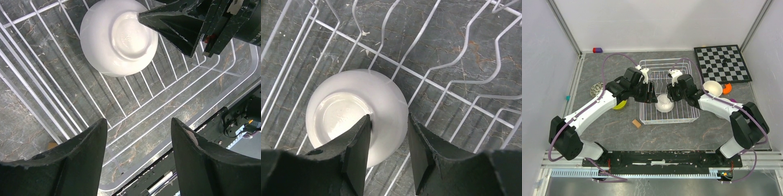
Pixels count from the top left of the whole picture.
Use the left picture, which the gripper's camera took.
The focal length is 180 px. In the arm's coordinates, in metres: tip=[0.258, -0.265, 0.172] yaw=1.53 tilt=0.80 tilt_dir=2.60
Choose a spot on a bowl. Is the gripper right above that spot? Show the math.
Bowl: pixel (118, 39)
Where the gripper would land: (95, 92)
Error right in the image ~ 0.013 m
Error up in the image ~ 0.076 m
Image right, in the arm's axes = (cos(yaw), sin(yaw)) = (cos(1.53), sin(1.53)) = (0.041, 0.999)
Image up, in the arm's axes = (-sin(yaw), cos(yaw)) = (-0.999, 0.041)
Move = error right * image right + error up * image up = 0.013 * (0.041, 0.999) + 0.076 * (-0.999, 0.041) = (-0.075, 0.016) m
New position = tip + move = (0.258, -0.265) + (-0.075, 0.016) = (0.183, -0.249) m
Length of the move = sqrt((-0.075)**2 + 0.016**2) = 0.077 m
Lined up (within 0.02 m)? 0.077 >= 0.02, so no
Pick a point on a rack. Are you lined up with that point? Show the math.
Rack: pixel (46, 73)
Where the gripper would land: (95, 92)
Error right in the image ~ -0.069 m
Error up in the image ~ 0.033 m
Image right, in the arm's axes = (cos(yaw), sin(yaw)) = (cos(1.53), sin(1.53)) = (0.041, 0.999)
Image up, in the arm's axes = (-sin(yaw), cos(yaw)) = (-0.999, 0.041)
Move = error right * image right + error up * image up = -0.069 * (0.041, 0.999) + 0.033 * (-0.999, 0.041) = (-0.036, -0.068) m
New position = tip + move = (0.258, -0.265) + (-0.036, -0.068) = (0.222, -0.333) m
Length of the move = sqrt((-0.036)**2 + (-0.068)**2) = 0.077 m
Lined up (within 0.02 m)? 0.077 >= 0.02, so no
